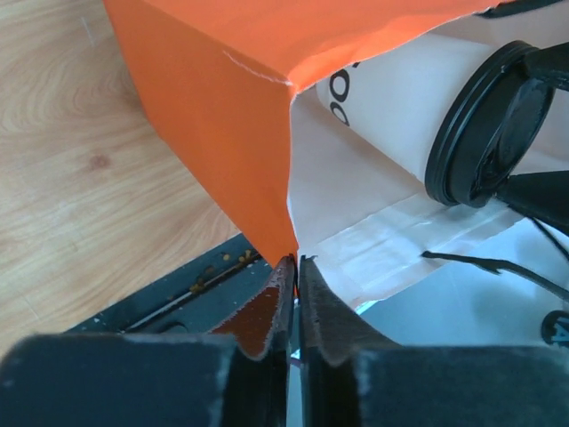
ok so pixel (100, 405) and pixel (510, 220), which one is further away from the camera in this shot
pixel (510, 220)
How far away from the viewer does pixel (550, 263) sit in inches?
24.7 in
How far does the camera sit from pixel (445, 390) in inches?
1.2 in
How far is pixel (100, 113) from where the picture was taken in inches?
12.8 in
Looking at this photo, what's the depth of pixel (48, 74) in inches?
12.1 in
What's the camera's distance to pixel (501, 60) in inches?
6.6 in
